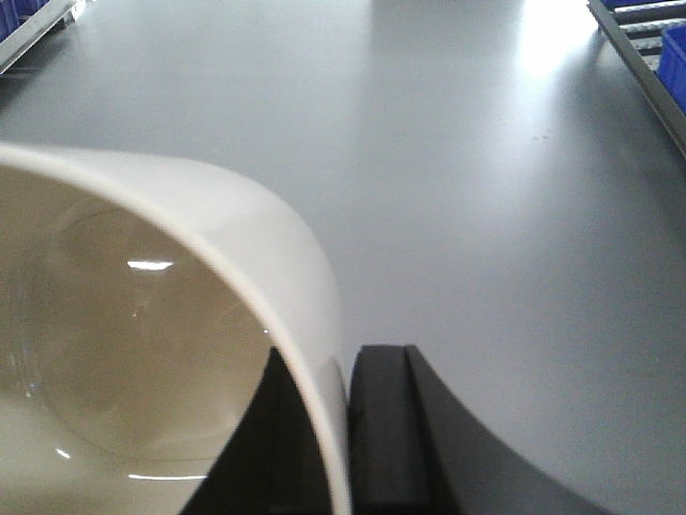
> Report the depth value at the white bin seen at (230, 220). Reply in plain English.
From the lens, the white bin seen at (230, 220) is about 95 mm away.
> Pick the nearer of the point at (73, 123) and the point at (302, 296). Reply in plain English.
Of the point at (73, 123) and the point at (302, 296), the shallower in depth is the point at (302, 296).
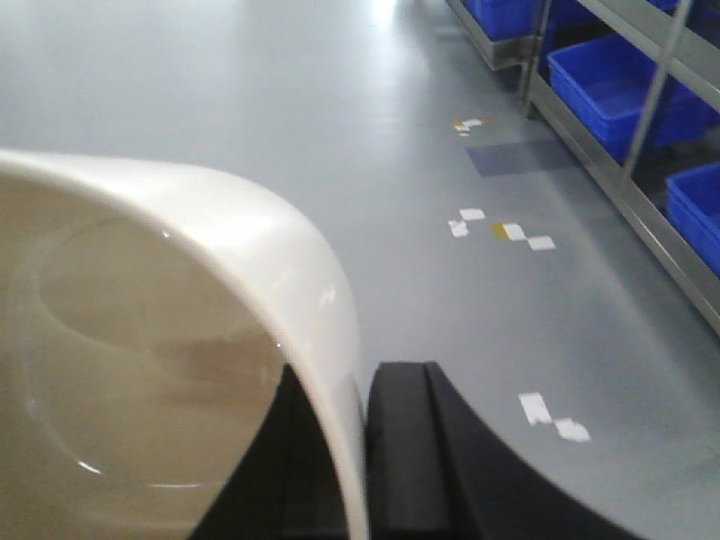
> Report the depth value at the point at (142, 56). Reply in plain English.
From the lens, the point at (142, 56) is about 2520 mm away.
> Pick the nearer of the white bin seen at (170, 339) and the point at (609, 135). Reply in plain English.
Of the white bin seen at (170, 339) and the point at (609, 135), the shallower in depth is the white bin seen at (170, 339).
